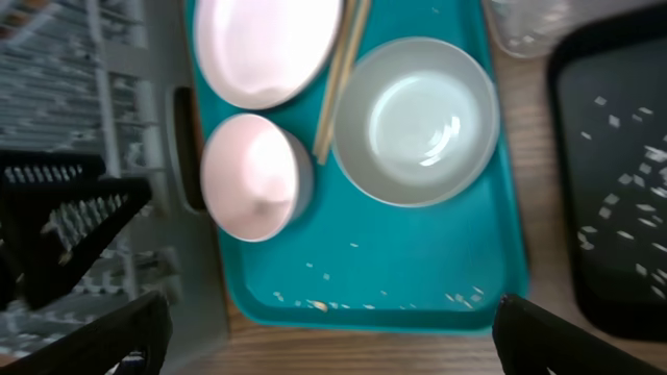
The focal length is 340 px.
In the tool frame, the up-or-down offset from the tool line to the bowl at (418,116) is 0.3 inches up.
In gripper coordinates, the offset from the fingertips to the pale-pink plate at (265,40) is 2.8 inches left, 2.5 inches up and 12.4 inches forward.
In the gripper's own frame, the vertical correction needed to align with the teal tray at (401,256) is 4.3 inches down.
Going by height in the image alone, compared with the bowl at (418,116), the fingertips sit lower.
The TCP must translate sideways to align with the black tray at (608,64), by 7.1 inches right.
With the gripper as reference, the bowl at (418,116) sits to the right.
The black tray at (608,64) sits 8.7 inches from the camera.
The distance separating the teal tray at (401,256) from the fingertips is 8.4 inches.
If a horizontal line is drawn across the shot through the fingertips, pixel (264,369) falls below it.
